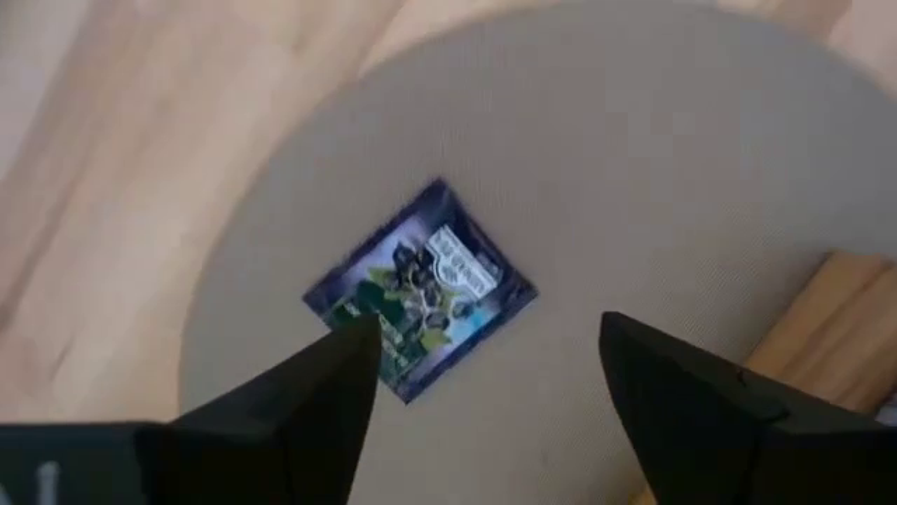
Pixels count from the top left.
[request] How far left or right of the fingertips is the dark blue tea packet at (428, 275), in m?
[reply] Left 0.020m
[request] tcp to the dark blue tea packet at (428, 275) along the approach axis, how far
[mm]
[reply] About 78mm
